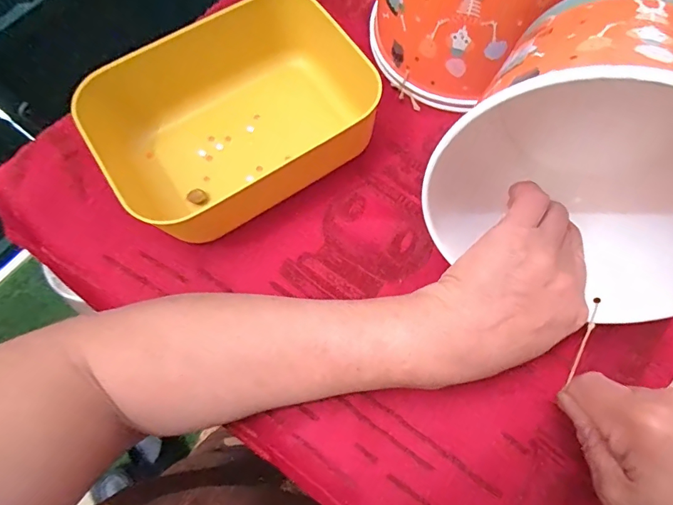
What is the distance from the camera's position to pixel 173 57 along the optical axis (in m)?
0.346

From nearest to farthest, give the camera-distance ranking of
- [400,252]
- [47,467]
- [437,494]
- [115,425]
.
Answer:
[47,467]
[115,425]
[437,494]
[400,252]

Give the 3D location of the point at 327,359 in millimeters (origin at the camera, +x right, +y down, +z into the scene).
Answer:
(-4, 61, 238)

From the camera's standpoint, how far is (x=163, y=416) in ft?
0.779

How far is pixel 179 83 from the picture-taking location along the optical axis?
1.169 feet

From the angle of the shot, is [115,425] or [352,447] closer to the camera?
[115,425]

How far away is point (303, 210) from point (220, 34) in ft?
0.488

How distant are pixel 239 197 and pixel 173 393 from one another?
126 mm

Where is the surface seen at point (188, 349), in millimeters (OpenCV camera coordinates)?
(-78, 53, 236)

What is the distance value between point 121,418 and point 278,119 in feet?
0.823

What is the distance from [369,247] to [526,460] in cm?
18.0

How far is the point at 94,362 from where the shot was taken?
232 millimetres

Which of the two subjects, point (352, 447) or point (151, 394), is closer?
point (151, 394)

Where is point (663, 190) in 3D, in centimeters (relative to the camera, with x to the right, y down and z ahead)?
(22.3, -4.2, 27.0)

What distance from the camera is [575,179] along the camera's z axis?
30.4 cm

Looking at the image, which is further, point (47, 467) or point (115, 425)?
point (115, 425)

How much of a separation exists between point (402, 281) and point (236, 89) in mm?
212

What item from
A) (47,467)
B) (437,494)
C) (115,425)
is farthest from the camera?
(437,494)

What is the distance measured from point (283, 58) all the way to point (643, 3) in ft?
0.832

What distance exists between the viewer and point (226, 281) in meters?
0.326

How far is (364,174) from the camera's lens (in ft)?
1.117

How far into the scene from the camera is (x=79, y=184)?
14.10 inches

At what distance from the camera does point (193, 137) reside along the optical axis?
0.366 m
